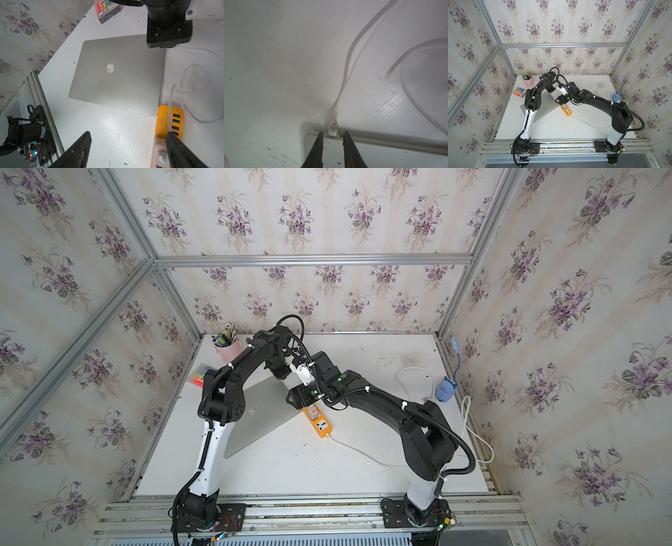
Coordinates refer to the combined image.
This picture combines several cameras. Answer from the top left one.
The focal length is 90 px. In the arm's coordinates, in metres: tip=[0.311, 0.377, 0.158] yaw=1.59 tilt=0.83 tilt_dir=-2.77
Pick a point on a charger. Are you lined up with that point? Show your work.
Charger: pixel (163, 158)
Going straight down, the gripper lands at: (147, 124)
Error right in the image ≈ 0.032 m
Error up in the image ≈ -0.036 m
Image right, in the arm's axes = (cos(yaw), sin(yaw)) = (cos(1.59), sin(1.59)) = (-0.019, 1.000)
Image up, in the arm's axes = (-sin(yaw), cos(yaw)) = (-1.000, -0.019)
Move = error right * image right + error up * image up = 0.032 * (-0.019, 1.000) + (-0.036) * (-1.000, -0.019) = (0.035, 0.033) m
Goal = tip + move = (0.311, 0.377) + (0.035, 0.033) = (0.346, 0.410) m
Length of the move = sqrt(0.035^2 + 0.033^2) = 0.048 m
Lined up (within 0.02 m)? 0.048 >= 0.02, so no
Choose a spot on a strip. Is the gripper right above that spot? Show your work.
Strip: pixel (162, 120)
Going straight down, the gripper lands at: (147, 124)
Error right in the image ≈ 0.036 m
Error up in the image ≈ 0.009 m
Image right, in the arm's axes = (cos(yaw), sin(yaw)) = (cos(1.59), sin(1.59)) = (-0.019, 1.000)
Image up, in the arm's axes = (-sin(yaw), cos(yaw)) = (-1.000, -0.019)
Move = error right * image right + error up * image up = 0.036 * (-0.019, 1.000) + 0.009 * (-1.000, -0.019) = (-0.010, 0.036) m
Goal = tip + move = (0.311, 0.377) + (-0.010, 0.036) = (0.301, 0.413) m
Length of the move = sqrt((-0.010)^2 + 0.036^2) = 0.037 m
Lined up (within 0.02 m)? 0.037 >= 0.02, so no
